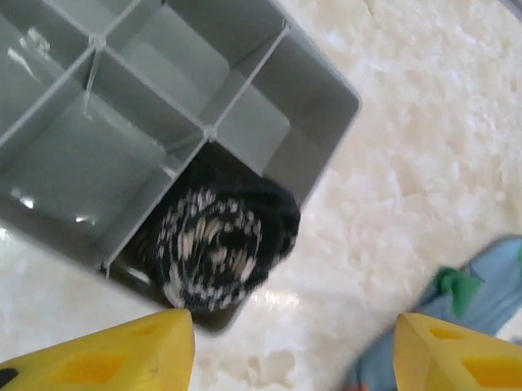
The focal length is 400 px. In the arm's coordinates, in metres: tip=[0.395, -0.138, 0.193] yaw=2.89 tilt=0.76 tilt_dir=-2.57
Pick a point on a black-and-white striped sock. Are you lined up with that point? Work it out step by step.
Black-and-white striped sock: at (219, 244)
Going straight down, the gripper lands at: (176, 278)
Error right in the picture ≈ 0.018 m
Error up in the picture ≈ 0.014 m
Picture right, in the arm's axes = (cos(yaw), sin(yaw)) = (cos(2.89), sin(2.89)) = (-0.969, 0.249)
Picture up, in the arm's axes = (-sin(yaw), cos(yaw)) = (-0.249, -0.969)
Move = error right × picture right + error up × picture up = 0.018 × (-0.969, 0.249) + 0.014 × (-0.249, -0.969) = (-0.021, -0.009) m
Target = tip + move = (0.395, -0.138) + (-0.021, -0.009) = (0.374, -0.147) m
Length of the move = √((-0.021)² + (-0.009)²) = 0.023 m
Lined up (within 0.02 m)? 0.023 ≥ 0.02, so no
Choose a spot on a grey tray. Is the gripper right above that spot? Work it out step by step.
Grey tray: at (308, 106)
Going straight down, the gripper lands at: (176, 278)
Error right in the picture ≈ 0.099 m
Error up in the picture ≈ 0.101 m
Picture right, in the arm's axes = (cos(yaw), sin(yaw)) = (cos(2.89), sin(2.89)) = (-0.969, 0.249)
Picture up, in the arm's axes = (-sin(yaw), cos(yaw)) = (-0.249, -0.969)
Move = error right × picture right + error up × picture up = 0.099 × (-0.969, 0.249) + 0.101 × (-0.249, -0.969) = (-0.121, -0.073) m
Target = tip + move = (0.395, -0.138) + (-0.121, -0.073) = (0.274, -0.211) m
Length of the move = √((-0.121)² + (-0.073)²) = 0.141 m
Lined up (within 0.02 m)? 0.141 ≥ 0.02, so no
